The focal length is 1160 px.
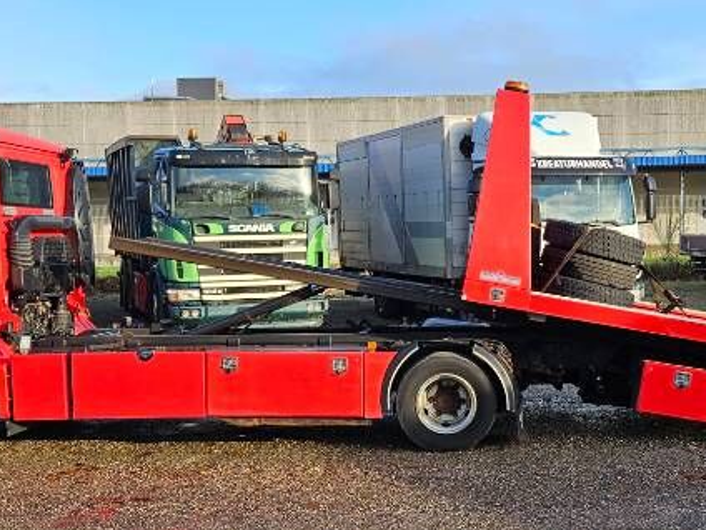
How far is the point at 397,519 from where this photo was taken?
21.7 ft

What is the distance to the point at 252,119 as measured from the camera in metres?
41.7

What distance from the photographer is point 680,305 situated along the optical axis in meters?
8.93

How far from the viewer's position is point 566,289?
8.65m

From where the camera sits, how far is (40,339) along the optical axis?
8.92 metres

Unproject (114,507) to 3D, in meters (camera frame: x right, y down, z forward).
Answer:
(-1.42, 1.46, 7.20)

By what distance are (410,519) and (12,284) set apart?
12.9 feet

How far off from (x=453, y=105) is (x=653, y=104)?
278 inches

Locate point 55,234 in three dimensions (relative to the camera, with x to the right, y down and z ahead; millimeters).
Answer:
(-2286, -230, 9507)

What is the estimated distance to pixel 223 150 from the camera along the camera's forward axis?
16486mm

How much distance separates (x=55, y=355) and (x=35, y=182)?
5.31 feet

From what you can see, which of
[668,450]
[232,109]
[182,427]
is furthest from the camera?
[232,109]

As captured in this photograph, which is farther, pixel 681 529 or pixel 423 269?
pixel 423 269

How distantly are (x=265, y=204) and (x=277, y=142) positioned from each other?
5.77 feet

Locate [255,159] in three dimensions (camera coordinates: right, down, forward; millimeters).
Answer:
(-1307, -1450, 16466)

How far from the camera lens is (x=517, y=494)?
711 centimetres

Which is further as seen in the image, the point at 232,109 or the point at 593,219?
the point at 232,109

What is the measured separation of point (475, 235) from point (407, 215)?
968 centimetres

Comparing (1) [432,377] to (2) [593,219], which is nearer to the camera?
(1) [432,377]

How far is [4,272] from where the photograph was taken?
9.02m

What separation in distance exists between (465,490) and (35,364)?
11.1ft

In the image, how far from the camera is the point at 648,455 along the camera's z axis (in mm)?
8096

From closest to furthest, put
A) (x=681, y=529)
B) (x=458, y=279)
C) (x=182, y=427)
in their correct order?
1. (x=681, y=529)
2. (x=182, y=427)
3. (x=458, y=279)
